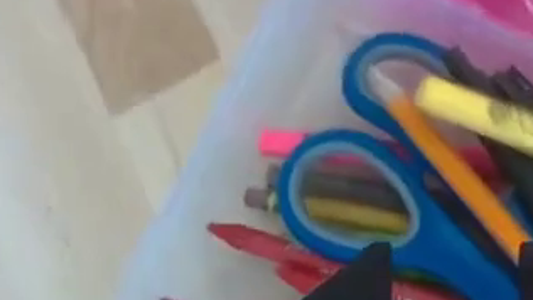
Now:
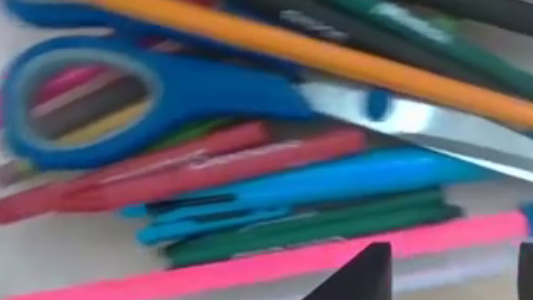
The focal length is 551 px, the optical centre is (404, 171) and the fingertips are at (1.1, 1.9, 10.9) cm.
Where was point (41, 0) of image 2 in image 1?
[367, 96]
